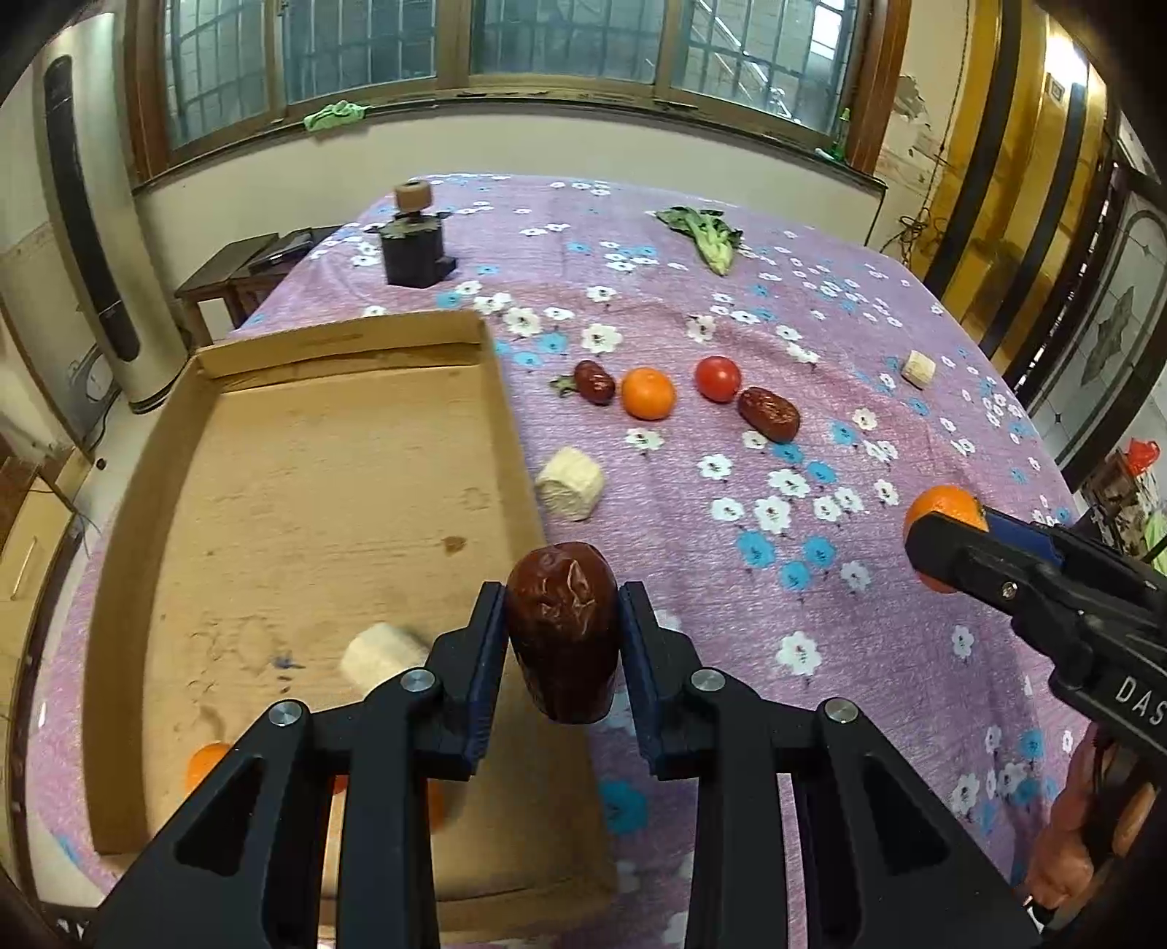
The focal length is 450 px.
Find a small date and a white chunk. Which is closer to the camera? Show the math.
Small date: at (595, 380), depth ≈ 26.4 cm
White chunk: at (571, 482), depth ≈ 19.9 cm
Compare the depths: 19.9 < 26.4
Answer: white chunk
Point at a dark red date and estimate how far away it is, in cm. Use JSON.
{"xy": [562, 628], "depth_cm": 10.2}
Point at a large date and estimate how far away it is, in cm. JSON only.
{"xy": [768, 413], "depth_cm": 25.6}
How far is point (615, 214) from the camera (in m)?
0.51
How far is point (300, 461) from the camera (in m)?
0.22
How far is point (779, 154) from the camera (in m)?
0.97
